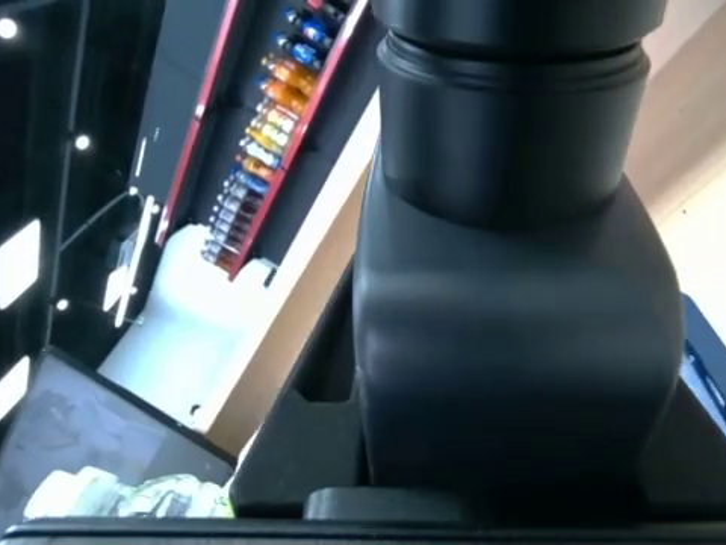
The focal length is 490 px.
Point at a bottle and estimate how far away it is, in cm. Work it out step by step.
Pixel: (301, 50)
Endpoints: (274, 38), (323, 62)
Size in the image = √((323 - 274)² + (62 - 38)²) = 55 px
Physical size ≈ 20.2 cm
Depth = focal length × physical size / size in the image = 490 × 20.2 / 55 = 180.0 cm
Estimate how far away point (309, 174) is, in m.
2.346
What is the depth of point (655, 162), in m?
0.340
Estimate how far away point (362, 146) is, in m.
0.324
